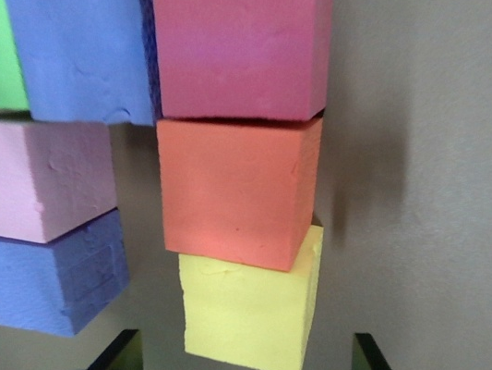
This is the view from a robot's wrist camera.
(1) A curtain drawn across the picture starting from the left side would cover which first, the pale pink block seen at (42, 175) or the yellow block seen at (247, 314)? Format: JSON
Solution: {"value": "the pale pink block"}
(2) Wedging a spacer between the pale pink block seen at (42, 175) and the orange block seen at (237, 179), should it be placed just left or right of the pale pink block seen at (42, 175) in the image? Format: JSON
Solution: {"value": "right"}
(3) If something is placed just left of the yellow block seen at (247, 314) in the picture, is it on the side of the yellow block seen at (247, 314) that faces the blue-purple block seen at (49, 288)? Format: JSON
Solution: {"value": "yes"}
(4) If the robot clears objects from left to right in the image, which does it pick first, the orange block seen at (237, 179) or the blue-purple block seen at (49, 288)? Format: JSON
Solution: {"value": "the blue-purple block"}
